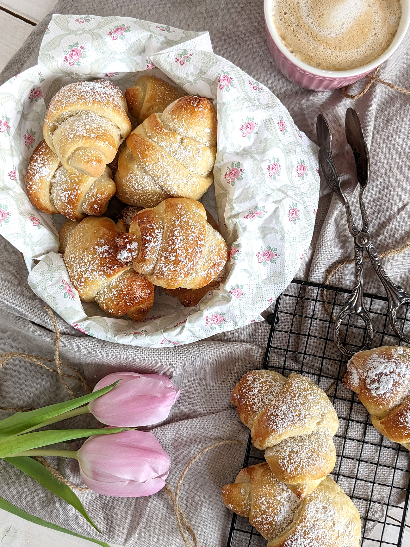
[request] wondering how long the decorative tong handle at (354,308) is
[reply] Probably 86 millimetres.
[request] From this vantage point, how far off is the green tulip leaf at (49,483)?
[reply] Roughly 447 millimetres from the viewpoint.
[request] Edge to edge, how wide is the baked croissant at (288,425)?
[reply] Approximately 64 millimetres.
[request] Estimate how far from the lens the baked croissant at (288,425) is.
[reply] Roughly 464 millimetres.
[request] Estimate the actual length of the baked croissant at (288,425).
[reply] About 95 millimetres, I think.
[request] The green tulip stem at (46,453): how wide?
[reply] I'd estimate 5 millimetres.
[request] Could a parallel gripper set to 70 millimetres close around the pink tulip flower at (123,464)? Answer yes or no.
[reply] yes
